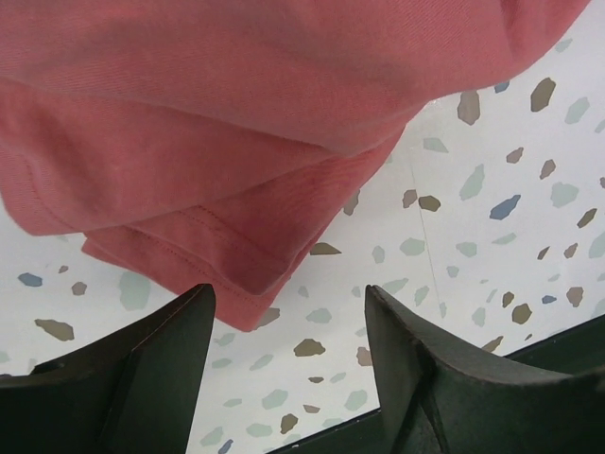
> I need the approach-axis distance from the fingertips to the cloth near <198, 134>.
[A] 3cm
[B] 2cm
[A] 3cm
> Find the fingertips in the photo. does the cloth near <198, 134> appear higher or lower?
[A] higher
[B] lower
[A] higher
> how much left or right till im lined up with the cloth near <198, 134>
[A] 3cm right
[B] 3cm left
[B] 3cm left
